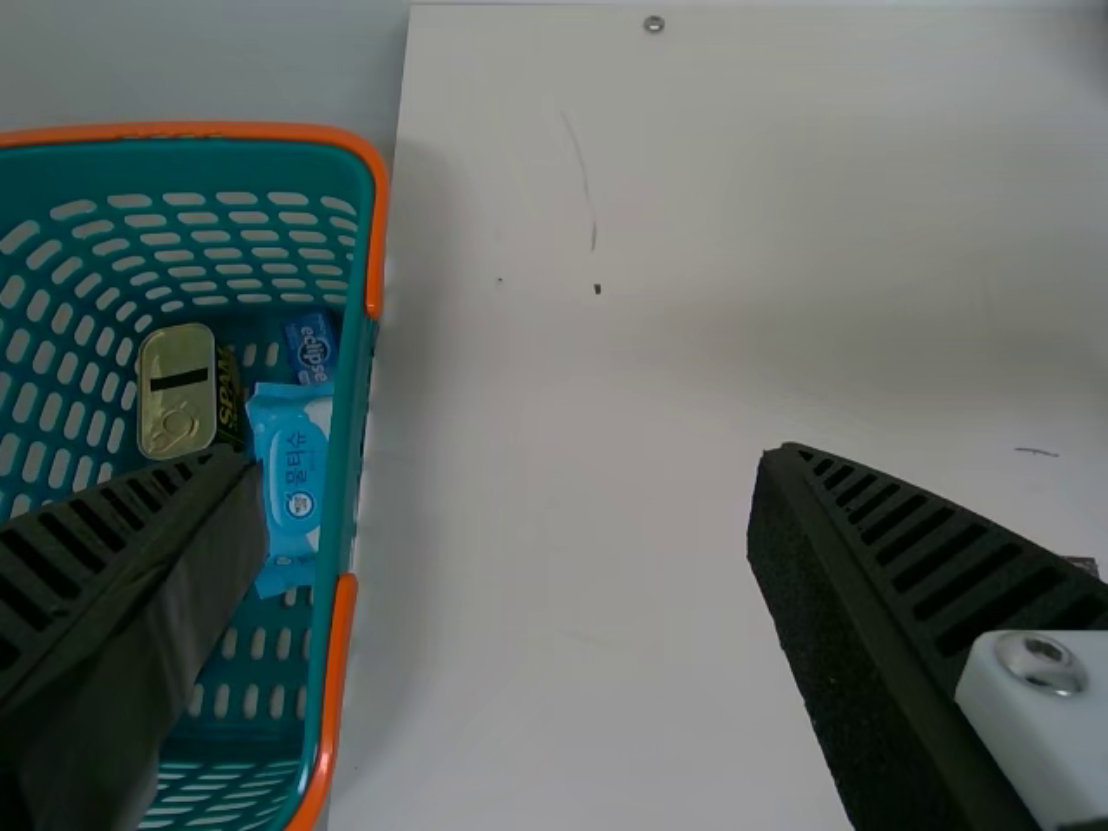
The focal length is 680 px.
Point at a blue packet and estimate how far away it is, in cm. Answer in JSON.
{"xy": [289, 416], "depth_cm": 46.3}
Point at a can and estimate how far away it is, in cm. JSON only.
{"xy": [191, 388], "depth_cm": 47.4}
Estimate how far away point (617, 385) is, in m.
0.38
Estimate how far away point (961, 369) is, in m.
0.38
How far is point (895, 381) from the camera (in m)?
0.38
